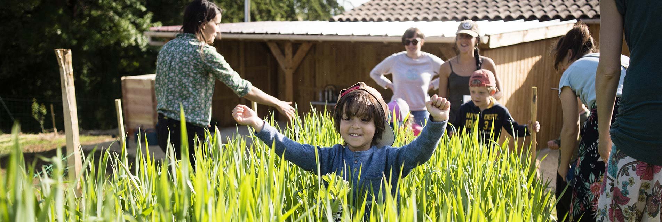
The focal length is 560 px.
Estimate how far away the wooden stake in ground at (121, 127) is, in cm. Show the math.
Endpoints: (119, 99), (123, 148)
Real size ≈ 22.9 cm
Size in pixels = √((123 - 119)² + (148 - 99)²) = 49 px
Depth = focal length × real size / size in pixels = 560 × 22.9 / 49 = 261.7 cm
